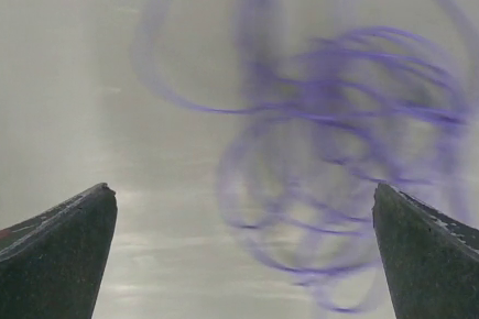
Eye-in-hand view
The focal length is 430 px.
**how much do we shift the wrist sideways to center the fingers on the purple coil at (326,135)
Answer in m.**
right: 0.048 m

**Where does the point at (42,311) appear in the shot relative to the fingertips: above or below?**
below

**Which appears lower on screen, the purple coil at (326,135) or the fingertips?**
the fingertips

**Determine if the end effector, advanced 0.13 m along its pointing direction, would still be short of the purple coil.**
no

